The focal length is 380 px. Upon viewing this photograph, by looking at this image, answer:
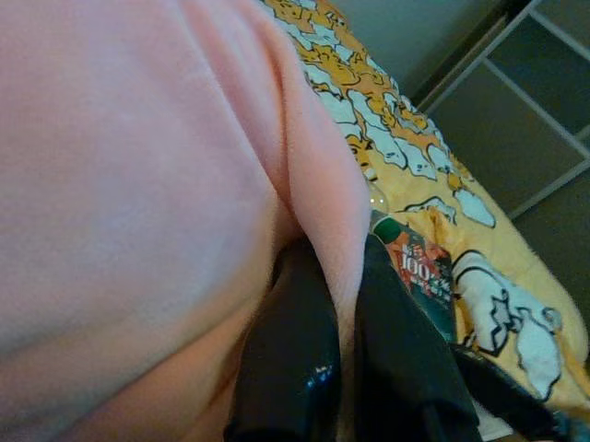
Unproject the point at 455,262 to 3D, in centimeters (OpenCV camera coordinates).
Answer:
(23.5, 6.1, 55.6)

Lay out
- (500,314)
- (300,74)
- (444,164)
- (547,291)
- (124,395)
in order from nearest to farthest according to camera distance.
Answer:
(124,395)
(300,74)
(500,314)
(547,291)
(444,164)

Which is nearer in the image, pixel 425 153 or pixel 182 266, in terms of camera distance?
pixel 182 266

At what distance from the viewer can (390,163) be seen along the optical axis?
0.745 metres

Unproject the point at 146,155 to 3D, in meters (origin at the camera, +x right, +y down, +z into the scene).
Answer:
(-0.027, -0.012, 0.066)

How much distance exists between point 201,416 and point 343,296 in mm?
33

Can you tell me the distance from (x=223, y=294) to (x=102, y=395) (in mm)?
26

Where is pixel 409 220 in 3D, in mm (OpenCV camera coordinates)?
(173, -2, 578)

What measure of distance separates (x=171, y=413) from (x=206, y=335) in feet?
0.046

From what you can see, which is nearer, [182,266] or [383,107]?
[182,266]

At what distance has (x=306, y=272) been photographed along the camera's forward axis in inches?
2.81

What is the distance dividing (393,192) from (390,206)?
5.1 centimetres

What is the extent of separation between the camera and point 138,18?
0.073 meters

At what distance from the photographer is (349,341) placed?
65mm

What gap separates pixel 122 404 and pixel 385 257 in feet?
0.180

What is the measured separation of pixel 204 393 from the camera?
0.220 feet

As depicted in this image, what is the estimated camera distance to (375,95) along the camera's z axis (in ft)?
3.162

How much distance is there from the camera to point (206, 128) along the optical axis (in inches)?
3.07

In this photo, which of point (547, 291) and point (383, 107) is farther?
point (383, 107)

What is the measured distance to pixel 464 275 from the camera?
53.4 cm

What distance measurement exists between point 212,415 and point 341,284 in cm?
3.3

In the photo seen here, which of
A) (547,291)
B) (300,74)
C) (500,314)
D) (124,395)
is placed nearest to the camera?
(124,395)

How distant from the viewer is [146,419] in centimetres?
6.4
